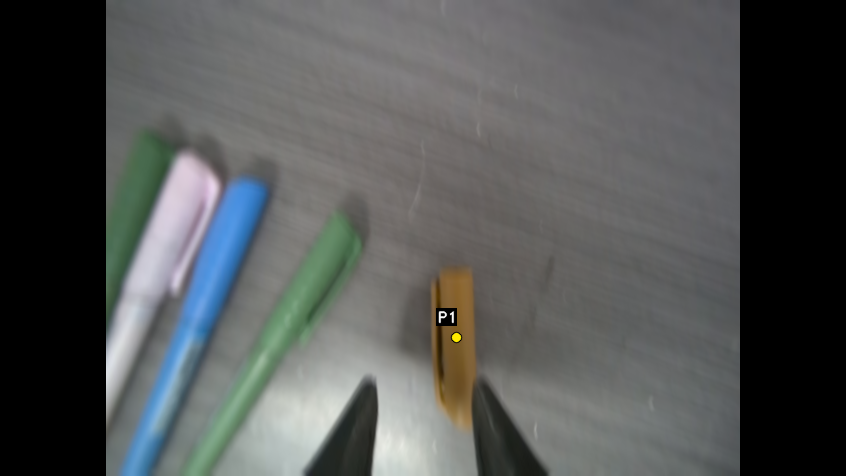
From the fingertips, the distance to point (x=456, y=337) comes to 2cm.
